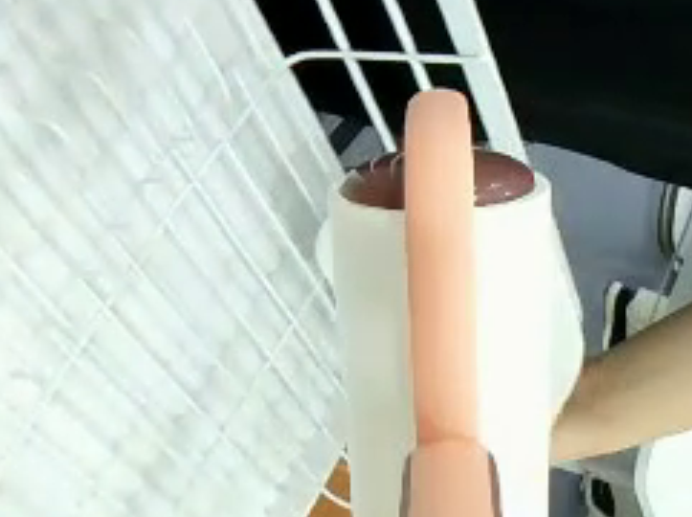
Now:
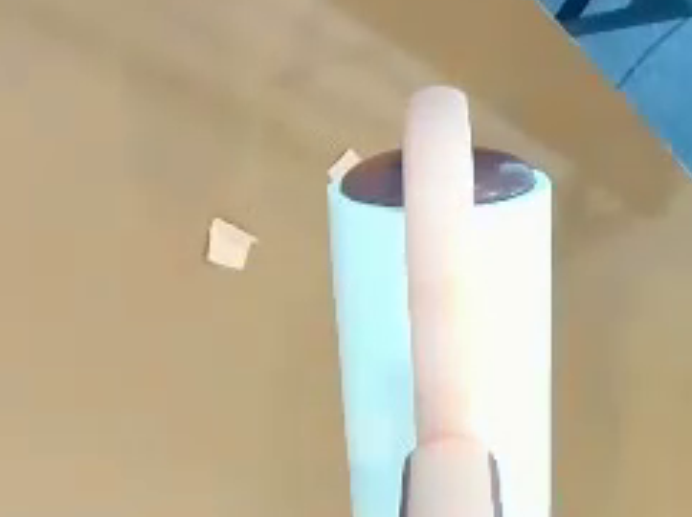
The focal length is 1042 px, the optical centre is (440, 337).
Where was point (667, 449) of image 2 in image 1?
out of view
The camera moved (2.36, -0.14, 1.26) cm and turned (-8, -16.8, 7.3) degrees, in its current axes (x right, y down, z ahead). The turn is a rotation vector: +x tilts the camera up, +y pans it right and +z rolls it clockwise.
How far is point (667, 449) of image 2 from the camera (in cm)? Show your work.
Match in image 1: out of view, so can't triangulate
Depth by eye ≈ 80.1 cm
